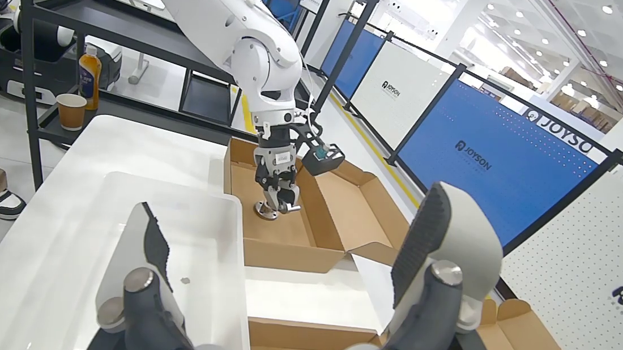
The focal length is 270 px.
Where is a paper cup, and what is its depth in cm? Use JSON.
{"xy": [72, 106], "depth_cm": 69.3}
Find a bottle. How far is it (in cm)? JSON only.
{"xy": [89, 65], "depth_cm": 73.6}
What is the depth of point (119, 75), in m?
1.322
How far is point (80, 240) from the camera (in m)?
0.349
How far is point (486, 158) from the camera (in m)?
2.004
